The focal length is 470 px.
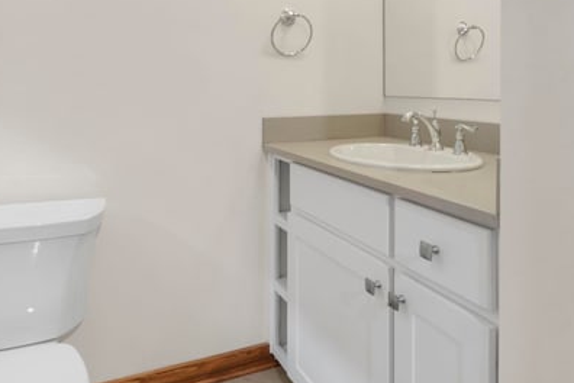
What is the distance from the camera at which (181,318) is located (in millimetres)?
1741

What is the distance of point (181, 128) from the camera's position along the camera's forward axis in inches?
64.1

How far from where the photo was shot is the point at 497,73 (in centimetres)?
153

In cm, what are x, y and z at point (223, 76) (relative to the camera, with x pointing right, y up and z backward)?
(-23, 43, -167)

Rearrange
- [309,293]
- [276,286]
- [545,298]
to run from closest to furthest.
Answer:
[545,298], [309,293], [276,286]

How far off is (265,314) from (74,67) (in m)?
1.16

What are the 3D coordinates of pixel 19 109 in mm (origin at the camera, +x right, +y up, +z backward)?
(-837, 256, -1387)

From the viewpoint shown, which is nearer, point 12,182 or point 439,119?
point 12,182

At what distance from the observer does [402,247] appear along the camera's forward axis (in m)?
1.09

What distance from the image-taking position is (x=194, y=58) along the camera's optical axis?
161cm

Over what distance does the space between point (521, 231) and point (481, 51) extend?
3.42 ft

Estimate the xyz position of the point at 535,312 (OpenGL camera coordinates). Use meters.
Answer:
(0.37, -0.18, -0.74)

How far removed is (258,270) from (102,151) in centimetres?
75

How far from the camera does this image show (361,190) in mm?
1217

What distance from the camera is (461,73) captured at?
1.67 meters

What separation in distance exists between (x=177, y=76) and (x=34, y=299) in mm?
833

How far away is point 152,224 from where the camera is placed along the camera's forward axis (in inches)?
64.3

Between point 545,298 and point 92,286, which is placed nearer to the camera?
point 545,298

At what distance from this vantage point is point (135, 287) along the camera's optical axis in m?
1.64

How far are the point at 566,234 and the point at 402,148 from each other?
1041 millimetres

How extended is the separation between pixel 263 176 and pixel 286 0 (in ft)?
2.24

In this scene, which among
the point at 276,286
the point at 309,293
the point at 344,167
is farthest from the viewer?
the point at 276,286

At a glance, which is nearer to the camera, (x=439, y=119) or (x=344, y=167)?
(x=344, y=167)
